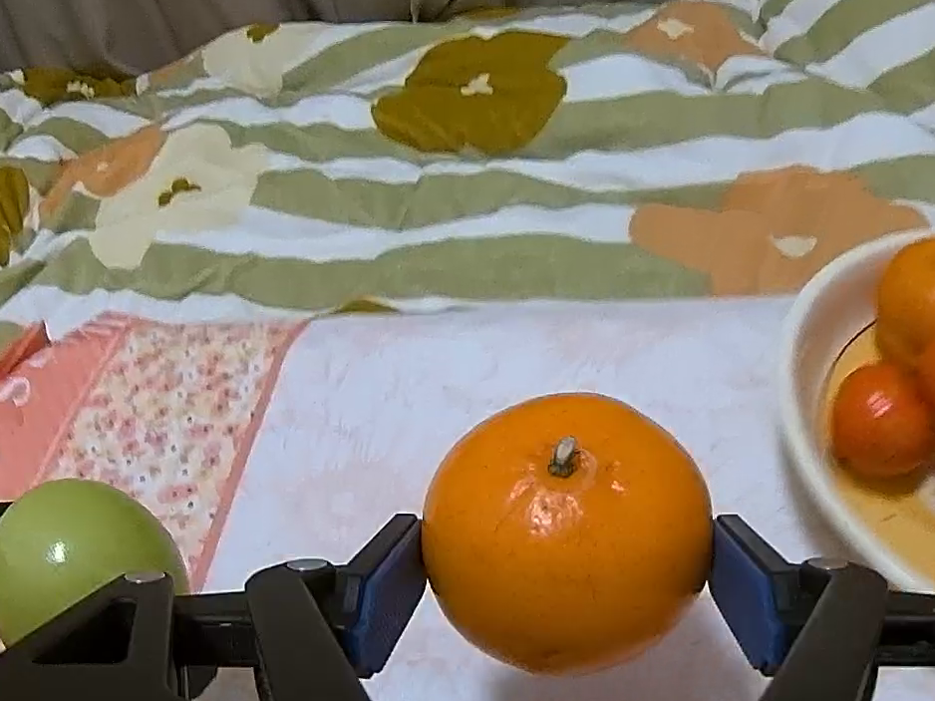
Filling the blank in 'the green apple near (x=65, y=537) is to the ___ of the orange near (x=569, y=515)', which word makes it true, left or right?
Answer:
Left.
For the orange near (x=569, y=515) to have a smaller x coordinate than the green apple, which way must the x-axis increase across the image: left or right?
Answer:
Left.
